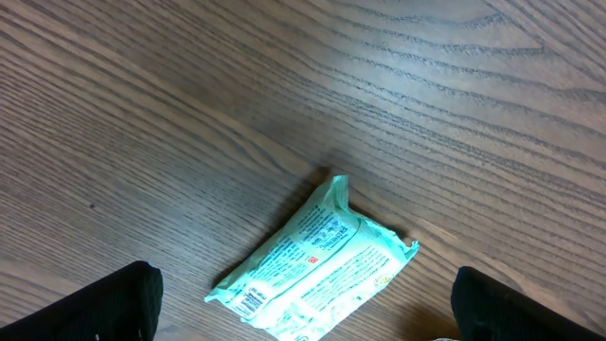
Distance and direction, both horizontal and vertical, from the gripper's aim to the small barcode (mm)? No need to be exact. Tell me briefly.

The move is 34 mm left and 93 mm down.

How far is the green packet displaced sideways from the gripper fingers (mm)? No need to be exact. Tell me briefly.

15 mm right or so.

